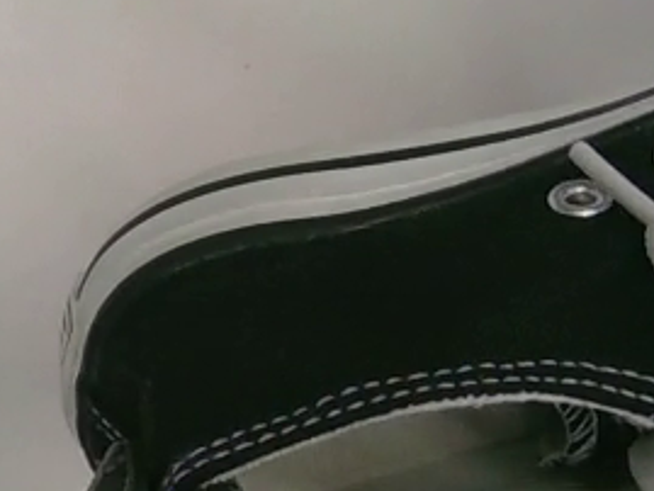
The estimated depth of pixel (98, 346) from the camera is 13.3 cm.
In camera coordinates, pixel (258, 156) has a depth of 30.1 cm.
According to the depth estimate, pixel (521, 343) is 13.4 cm from the camera.
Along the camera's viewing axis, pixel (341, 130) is 31.5 cm out.
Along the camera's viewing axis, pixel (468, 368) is 13.2 cm out.
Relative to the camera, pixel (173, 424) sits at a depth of 12.8 cm.
